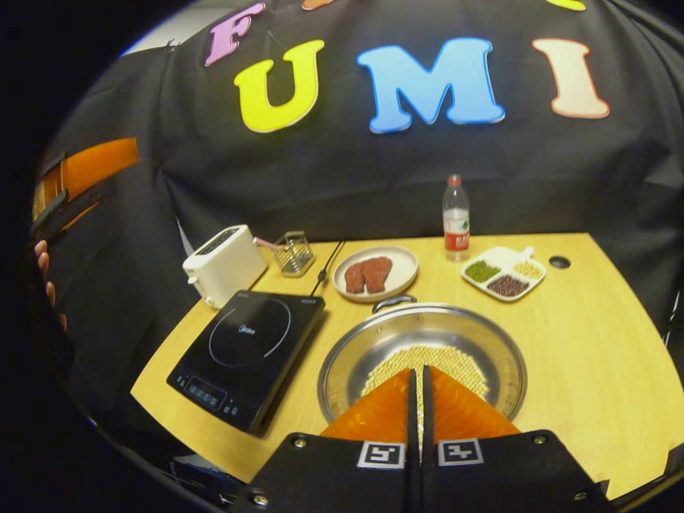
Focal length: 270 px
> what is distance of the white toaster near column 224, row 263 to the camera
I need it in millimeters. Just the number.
666
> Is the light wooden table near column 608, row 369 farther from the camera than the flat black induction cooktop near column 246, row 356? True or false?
False
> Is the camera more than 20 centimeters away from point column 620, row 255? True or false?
True
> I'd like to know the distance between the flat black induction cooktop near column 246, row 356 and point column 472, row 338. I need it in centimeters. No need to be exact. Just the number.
38
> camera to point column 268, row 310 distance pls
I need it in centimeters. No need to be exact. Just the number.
51
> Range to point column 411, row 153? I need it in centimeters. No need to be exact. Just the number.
64
